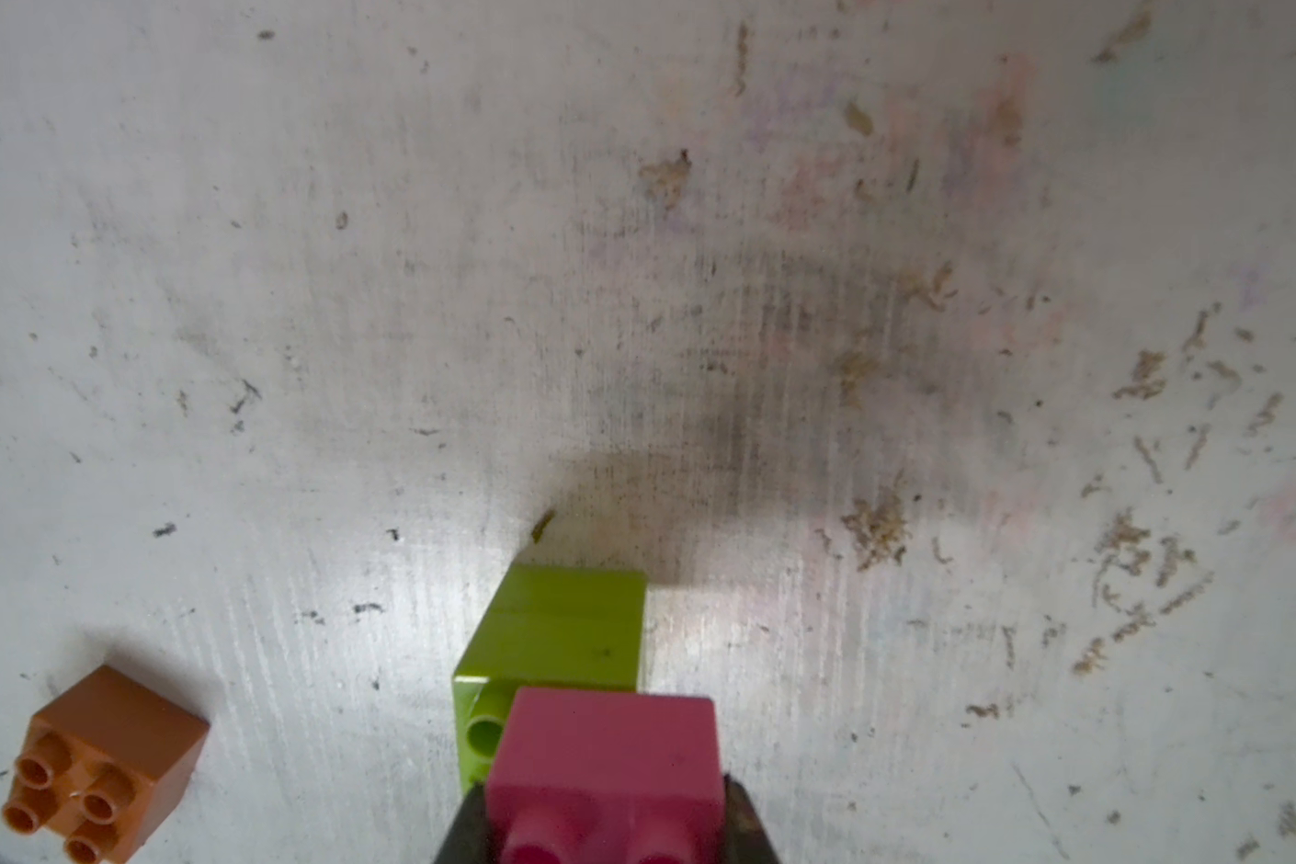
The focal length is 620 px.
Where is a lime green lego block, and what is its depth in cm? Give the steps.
Position in the image: (558, 634)
Edges: (453, 674), (636, 685)
Apparent size = sqrt((636 - 453)^2 + (685 - 674)^2) = 183 px
True size ≈ 3.3 cm
Distance = focal length * true size / apparent size = 620 * 3.3 / 183 = 11.2 cm
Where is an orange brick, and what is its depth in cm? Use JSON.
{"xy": [110, 749], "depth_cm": 14.6}
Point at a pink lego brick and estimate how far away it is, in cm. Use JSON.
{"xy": [607, 795], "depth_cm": 8.2}
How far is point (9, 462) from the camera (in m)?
0.14
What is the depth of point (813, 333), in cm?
12.2
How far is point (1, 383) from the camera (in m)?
0.14
